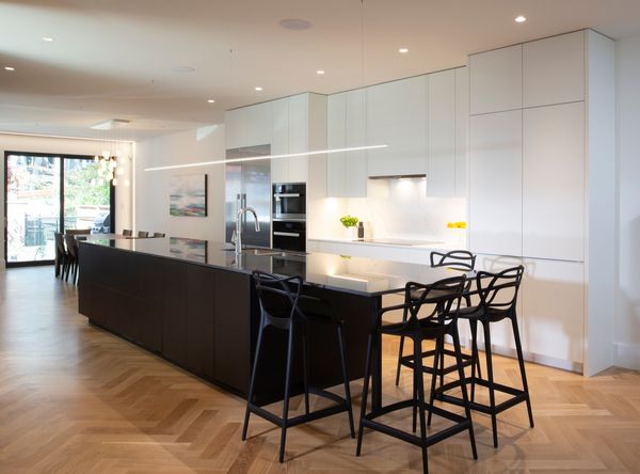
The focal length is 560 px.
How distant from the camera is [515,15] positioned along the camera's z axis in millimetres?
4191

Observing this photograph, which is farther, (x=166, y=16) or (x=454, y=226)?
(x=454, y=226)

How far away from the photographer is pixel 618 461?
301 centimetres

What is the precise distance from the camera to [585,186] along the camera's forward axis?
177 inches

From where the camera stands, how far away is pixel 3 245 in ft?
37.6

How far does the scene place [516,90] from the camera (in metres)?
4.89

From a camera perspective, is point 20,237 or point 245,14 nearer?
point 245,14

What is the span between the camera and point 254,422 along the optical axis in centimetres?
352

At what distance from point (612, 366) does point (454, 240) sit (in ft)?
6.75

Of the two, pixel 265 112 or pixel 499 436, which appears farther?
pixel 265 112

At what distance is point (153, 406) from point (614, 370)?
371 centimetres

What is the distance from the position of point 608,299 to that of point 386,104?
3.12 metres

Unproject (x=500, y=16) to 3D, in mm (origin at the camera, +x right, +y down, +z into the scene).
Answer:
(1357, -1653, 4223)

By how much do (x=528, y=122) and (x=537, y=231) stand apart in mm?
937

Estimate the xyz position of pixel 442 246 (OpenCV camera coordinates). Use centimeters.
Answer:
(128, 10, 590)

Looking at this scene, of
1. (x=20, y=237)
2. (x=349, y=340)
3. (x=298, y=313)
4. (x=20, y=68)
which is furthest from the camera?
(x=20, y=237)

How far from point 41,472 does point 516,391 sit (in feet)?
8.97

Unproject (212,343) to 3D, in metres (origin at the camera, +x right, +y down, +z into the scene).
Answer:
(-0.79, 0.78, 4.13)

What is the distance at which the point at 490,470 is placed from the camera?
290cm

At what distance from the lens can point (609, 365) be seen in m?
4.82

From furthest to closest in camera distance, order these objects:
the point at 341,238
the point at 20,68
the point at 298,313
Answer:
the point at 341,238
the point at 20,68
the point at 298,313

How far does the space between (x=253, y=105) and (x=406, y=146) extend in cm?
265

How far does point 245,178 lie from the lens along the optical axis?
799 cm
